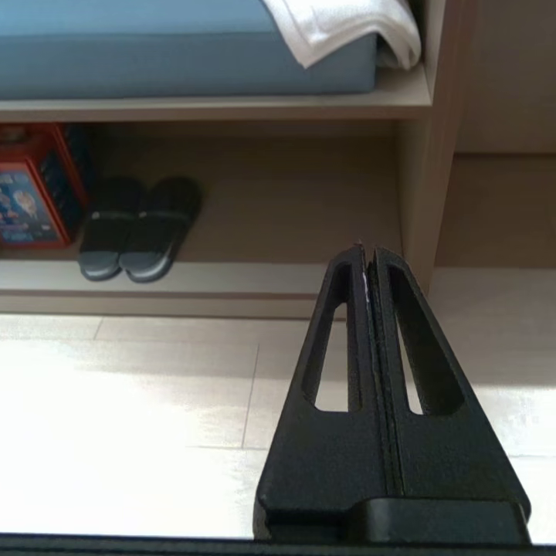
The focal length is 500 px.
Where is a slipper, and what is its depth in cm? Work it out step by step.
Position in the image: (171, 203)
Edges: (138, 218), (183, 240)
Size in the image = sqrt((183 - 138)**2 + (240 - 218)**2) = 50 px
Physical size ~ 9.9 cm
Distance from the camera = focal length * physical size / size in the image = 500 * 9.9 / 50 = 99.0 cm
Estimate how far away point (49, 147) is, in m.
0.904
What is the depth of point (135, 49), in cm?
60.5
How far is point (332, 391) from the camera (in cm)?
78.9
